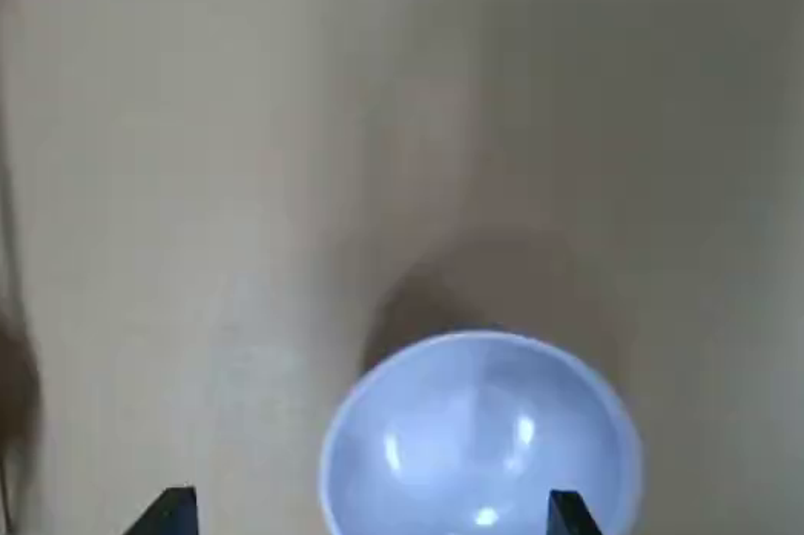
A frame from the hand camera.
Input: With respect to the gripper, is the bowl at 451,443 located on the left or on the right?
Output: From what I can see, right.
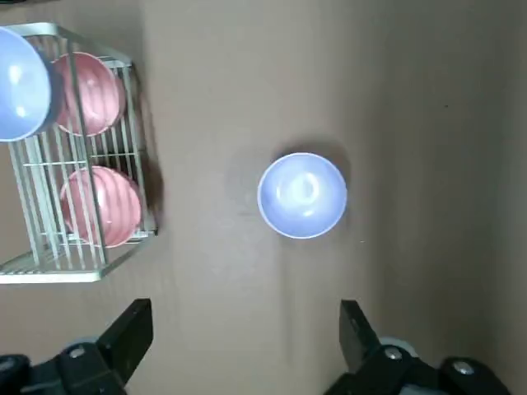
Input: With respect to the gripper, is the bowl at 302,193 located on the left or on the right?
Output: From what I can see, right.
